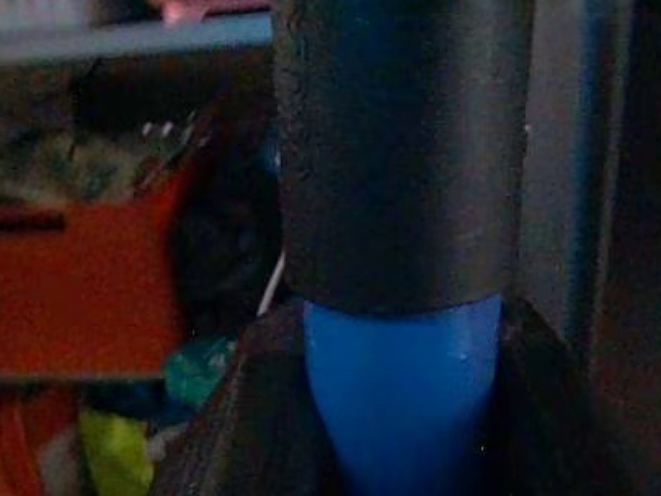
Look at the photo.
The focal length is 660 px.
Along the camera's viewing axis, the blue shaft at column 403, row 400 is 0.06 m out.
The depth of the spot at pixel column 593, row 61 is 0.38 m.
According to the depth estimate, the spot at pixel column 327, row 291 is 0.06 m from the camera.
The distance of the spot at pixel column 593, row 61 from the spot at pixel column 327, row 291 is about 0.37 m.
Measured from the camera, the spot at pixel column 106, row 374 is 0.75 m away.
